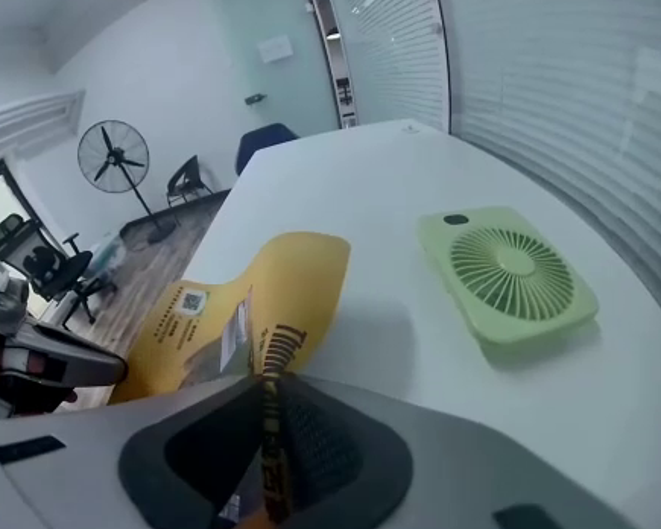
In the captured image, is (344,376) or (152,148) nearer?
(344,376)

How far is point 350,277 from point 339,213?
0.446ft

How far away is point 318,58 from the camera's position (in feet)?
6.077

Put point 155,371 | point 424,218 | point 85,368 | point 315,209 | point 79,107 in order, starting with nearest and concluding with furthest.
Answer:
point 85,368 → point 155,371 → point 424,218 → point 315,209 → point 79,107

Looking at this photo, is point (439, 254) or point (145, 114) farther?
point (145, 114)

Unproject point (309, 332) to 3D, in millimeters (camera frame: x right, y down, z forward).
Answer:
(-11, 37, 124)

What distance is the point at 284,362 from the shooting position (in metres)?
0.110

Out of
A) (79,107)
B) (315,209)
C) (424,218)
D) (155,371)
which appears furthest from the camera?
(79,107)

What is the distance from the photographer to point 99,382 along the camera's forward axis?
117 millimetres

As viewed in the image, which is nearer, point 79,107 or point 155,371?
point 155,371

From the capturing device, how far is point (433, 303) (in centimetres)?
21.3

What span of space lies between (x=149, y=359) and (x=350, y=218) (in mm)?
310

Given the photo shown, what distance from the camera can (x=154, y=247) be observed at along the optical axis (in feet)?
6.720

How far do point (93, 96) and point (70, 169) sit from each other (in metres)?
1.122

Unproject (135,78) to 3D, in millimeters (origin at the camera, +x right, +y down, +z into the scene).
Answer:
(-1982, -2096, 1503)

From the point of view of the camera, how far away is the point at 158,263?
5.900ft

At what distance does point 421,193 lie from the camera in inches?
14.25

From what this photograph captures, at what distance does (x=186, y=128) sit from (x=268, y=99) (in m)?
0.987

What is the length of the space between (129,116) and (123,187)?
0.956 m

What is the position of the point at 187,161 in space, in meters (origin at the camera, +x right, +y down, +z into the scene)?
(-1.425, -1.082, 1.944)

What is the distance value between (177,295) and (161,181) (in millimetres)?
3019

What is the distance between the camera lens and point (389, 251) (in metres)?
0.274

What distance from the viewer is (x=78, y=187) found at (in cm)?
195.1
